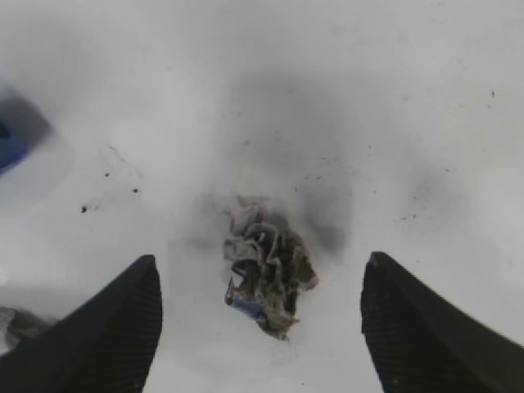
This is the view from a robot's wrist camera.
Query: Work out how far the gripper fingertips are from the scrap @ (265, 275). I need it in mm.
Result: 4
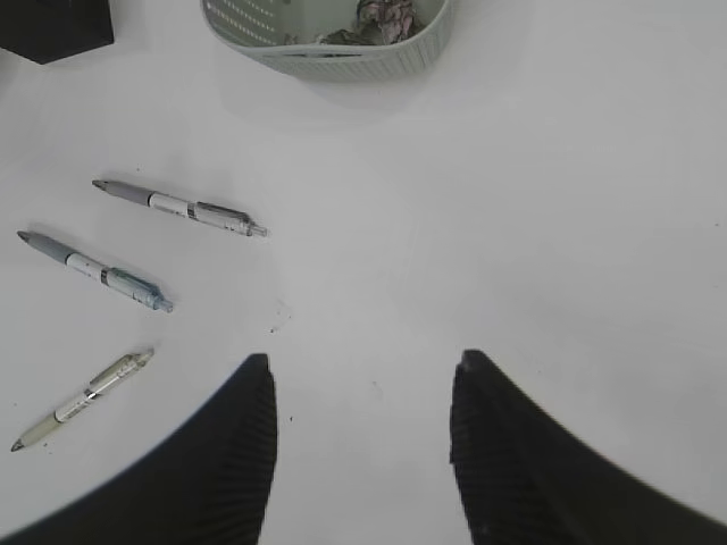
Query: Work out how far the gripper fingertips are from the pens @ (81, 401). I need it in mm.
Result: 402
